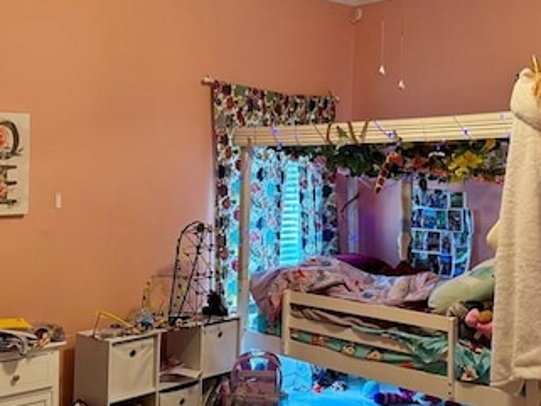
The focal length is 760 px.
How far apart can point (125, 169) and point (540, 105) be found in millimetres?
2278

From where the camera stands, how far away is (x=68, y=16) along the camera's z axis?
394cm

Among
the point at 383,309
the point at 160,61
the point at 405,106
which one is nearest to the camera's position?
the point at 383,309

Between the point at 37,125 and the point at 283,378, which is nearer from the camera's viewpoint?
the point at 37,125

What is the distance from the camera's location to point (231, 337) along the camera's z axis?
4.28 meters

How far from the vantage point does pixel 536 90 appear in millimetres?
2862

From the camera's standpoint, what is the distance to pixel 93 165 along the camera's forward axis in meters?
4.07

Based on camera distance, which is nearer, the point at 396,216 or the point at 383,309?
the point at 383,309

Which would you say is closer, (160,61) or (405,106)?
(160,61)

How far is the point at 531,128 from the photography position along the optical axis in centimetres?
288

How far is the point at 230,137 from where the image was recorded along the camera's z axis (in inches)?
180

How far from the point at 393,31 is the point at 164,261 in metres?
2.23

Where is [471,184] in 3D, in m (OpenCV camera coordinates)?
(1.27, -0.12, 4.71)

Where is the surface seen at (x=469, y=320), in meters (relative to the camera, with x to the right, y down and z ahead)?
(0.86, 0.51, 3.28)

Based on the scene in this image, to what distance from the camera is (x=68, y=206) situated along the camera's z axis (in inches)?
157

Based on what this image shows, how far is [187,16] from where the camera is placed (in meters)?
4.42

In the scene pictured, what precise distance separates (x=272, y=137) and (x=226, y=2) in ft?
3.14

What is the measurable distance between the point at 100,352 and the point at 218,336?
674 mm

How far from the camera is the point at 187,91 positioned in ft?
14.6

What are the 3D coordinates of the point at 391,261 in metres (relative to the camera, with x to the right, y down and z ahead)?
(0.84, 0.41, 5.23)

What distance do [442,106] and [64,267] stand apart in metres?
2.50

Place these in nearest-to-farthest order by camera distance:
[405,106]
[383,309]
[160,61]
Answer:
1. [383,309]
2. [160,61]
3. [405,106]

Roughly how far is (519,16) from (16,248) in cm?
308
